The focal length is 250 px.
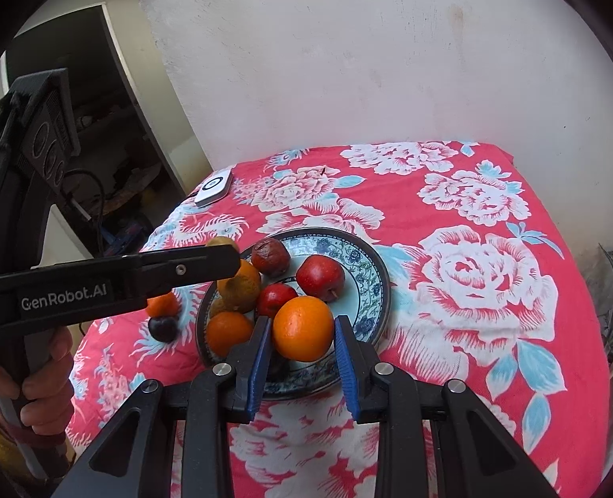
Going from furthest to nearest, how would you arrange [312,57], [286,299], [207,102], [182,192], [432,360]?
[182,192]
[207,102]
[312,57]
[286,299]
[432,360]

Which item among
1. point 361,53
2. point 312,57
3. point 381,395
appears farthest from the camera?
point 312,57

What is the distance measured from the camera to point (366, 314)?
15.1cm

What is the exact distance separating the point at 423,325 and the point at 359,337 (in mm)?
41

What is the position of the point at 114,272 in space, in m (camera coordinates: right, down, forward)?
(-0.062, 0.007, 0.061)

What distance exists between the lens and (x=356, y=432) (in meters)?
0.102

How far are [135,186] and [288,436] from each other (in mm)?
2974

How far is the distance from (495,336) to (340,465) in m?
0.119

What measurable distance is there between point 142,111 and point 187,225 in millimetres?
1310

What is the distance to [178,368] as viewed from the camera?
0.163m

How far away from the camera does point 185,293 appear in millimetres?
229

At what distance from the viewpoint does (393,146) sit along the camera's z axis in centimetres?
34.4

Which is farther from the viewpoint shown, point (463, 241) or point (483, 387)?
point (463, 241)

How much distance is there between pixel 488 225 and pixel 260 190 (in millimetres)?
295

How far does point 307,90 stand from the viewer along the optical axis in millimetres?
336

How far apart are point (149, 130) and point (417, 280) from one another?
5.247ft

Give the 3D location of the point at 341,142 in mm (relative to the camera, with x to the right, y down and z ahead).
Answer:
(59, -182, 385)

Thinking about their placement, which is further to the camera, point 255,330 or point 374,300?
point 374,300

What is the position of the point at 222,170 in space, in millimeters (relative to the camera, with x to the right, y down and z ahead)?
(-178, -169, 482)

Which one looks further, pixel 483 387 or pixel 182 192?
pixel 182 192

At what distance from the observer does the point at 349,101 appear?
332 mm

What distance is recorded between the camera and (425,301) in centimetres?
14.9

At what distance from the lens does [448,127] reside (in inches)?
11.98
